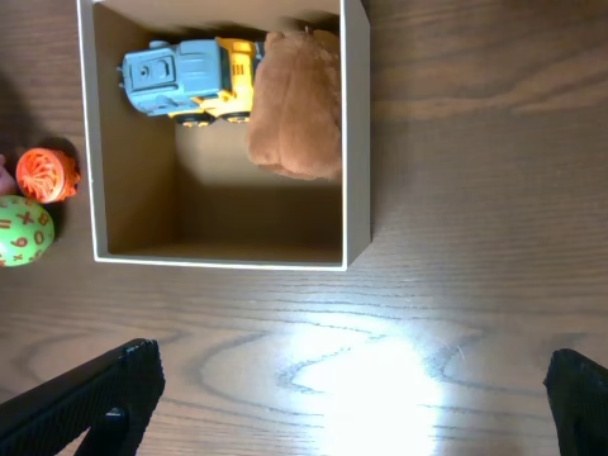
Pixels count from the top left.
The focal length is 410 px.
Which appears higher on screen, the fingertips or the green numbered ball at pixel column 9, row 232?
the green numbered ball at pixel column 9, row 232
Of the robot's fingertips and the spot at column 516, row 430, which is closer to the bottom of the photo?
the spot at column 516, row 430
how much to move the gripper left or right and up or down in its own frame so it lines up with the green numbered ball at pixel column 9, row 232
left by 12.1 inches and down by 3.4 inches
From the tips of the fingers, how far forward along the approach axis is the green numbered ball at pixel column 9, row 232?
approximately 10.1 inches
